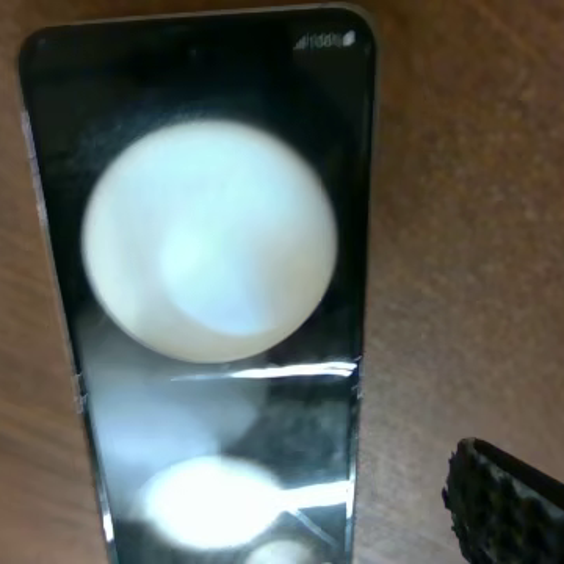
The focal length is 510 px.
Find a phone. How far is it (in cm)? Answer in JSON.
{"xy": [198, 115], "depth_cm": 10.7}
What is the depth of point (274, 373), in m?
0.129
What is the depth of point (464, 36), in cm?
10.9
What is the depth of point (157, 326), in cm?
12.5
